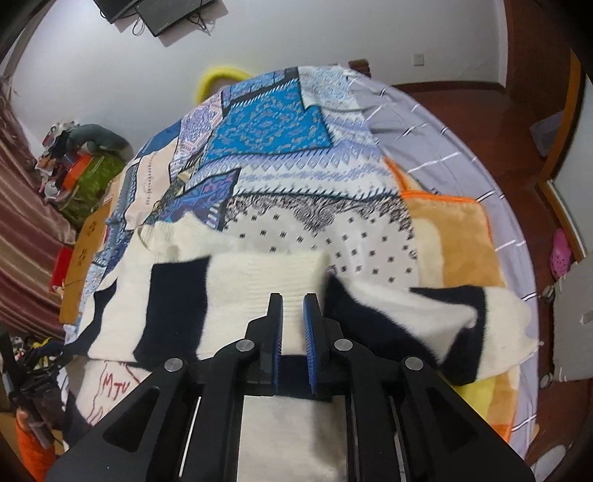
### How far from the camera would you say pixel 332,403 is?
about 15.8 cm

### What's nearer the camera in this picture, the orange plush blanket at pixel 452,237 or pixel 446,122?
the orange plush blanket at pixel 452,237

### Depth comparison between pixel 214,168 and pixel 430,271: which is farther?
pixel 214,168

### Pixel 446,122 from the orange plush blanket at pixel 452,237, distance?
about 121.8 cm

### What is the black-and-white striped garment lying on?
It is lying on a patterned patchwork cover spread over a bed-like surface.

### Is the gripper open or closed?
Slightly open

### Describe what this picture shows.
A black gripper reaches toward a cream and black striped knit garment spread out on a patchwork-patterned cover in a room with a reddish-brown floor.

